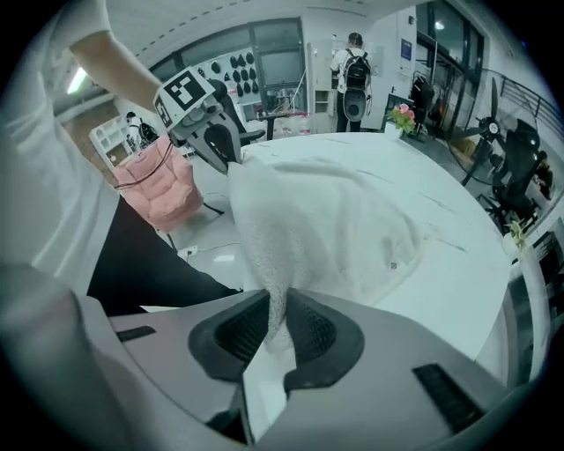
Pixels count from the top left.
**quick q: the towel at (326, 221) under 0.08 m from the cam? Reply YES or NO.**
NO.

